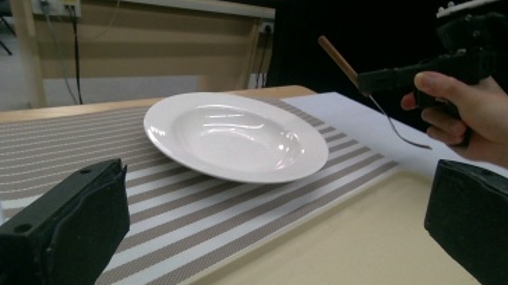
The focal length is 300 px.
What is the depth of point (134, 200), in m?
0.271
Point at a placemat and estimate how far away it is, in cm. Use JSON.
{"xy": [201, 215], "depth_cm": 27.1}
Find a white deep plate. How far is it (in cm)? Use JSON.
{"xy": [226, 133], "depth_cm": 40.2}
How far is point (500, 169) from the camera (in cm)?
48.7
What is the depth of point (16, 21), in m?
1.416
